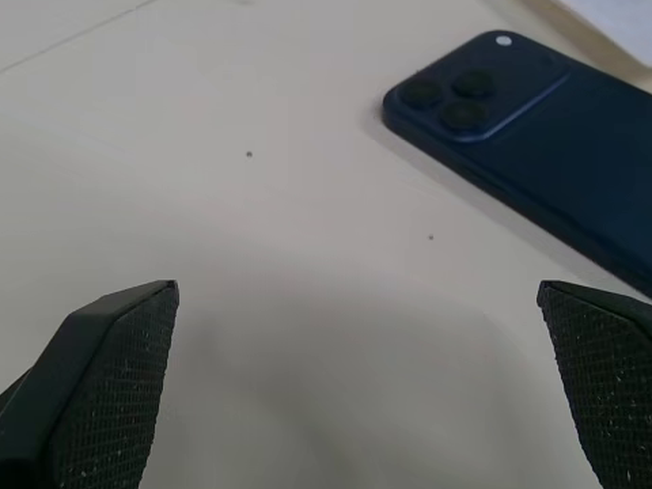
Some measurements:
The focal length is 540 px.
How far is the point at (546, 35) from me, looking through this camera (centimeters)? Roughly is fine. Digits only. 25
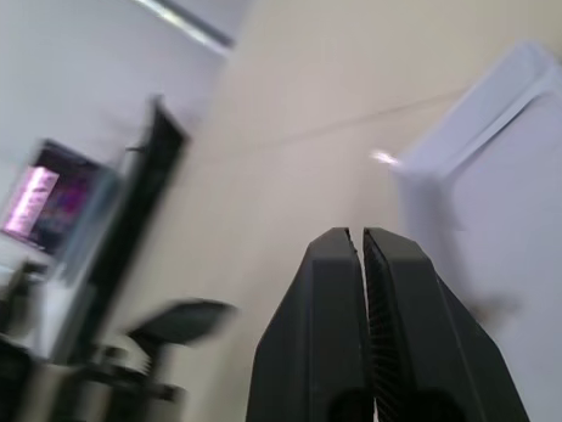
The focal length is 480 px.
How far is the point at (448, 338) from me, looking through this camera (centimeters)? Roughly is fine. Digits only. 6
